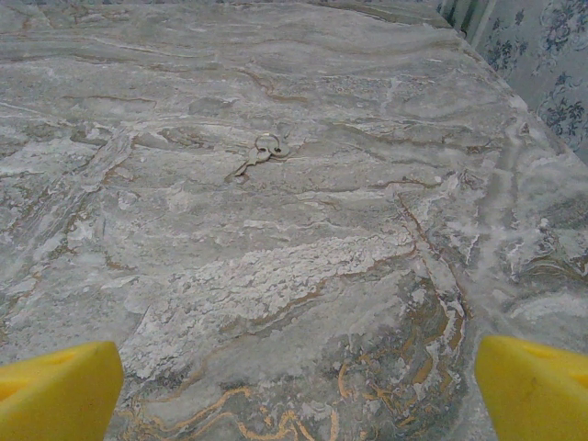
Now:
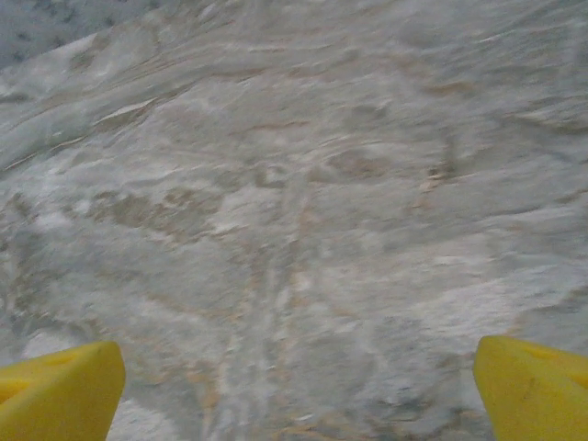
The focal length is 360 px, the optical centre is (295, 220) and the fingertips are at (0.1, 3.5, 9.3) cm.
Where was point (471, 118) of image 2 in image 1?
[306, 121]
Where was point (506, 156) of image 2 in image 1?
[331, 149]
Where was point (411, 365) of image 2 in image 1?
[185, 329]
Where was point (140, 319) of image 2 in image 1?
out of view
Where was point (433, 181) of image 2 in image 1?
[260, 158]
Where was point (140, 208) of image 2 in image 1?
out of view
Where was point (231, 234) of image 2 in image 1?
[16, 178]
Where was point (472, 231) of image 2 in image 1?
[288, 202]
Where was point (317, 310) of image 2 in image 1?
[86, 262]
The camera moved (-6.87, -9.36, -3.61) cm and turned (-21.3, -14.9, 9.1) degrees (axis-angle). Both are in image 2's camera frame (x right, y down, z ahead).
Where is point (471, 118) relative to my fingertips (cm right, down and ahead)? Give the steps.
In image 1: (306, 121)
Lens distortion: small
Without the rotation = (306, 121) rotated by (21.3, 14.9, -9.1) degrees = (383, -66)
Parallax in y = -66 - 118 = -184 px
Pixels from centre = -66 - 220 = -286 px
Depth = (focal length × move down - pixels from centre × move ahead) / parallax = (360 × (-9.36) - (-286) × (-3.61)) / (-184) = (-3369.6 - 1032.46) / (-184) = -4402.06 / (-184) = 23.9 cm
Right of the camera = (x - centre x) × depth / focal length = (471 - 295) × 23.9 / 360 = 11.7 cm
Down from the camera = (y - centre y) × depth / focal length = (118 - 220) × 23.9 / 360 = -6.8 cm
Offset = (right, down, depth) - fingertips = (11.7, -6.8, 23.9) - (0.1, 3.5, 9.3) = (11.6, -10.3, 14.6) cm
If I closed now, would that point be between the fingertips? no
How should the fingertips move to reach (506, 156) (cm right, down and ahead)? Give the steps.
In image 1: (331, 149)
Lens distortion: small
Without the rotation = (331, 149) rotated by (21.3, 14.9, -9.1) degrees = (419, -35)
Parallax in y = -35 - 156 = -191 px
Pixels from centre = -35 - 220 = -255 px
Depth = (focal length × move down - pixels from centre × move ahead) / parallax = (360 × (-9.36) - (-255) × (-3.61)) / (-191) = (-3369.6 - 920.55) / (-191) = -4290.15 / (-191) = 22.5 cm
Right of the camera ≈ 13.4 cm
Down from the camera ≈ -4.1 cm
Offset = (right, down, depth) - fingertips = (13.4, -4.1, 22.5) - (0.1, 3.5, 9.3) = (13.3, -7.6, 13.2) cm
If I closed now, would that point be between the fingertips? no
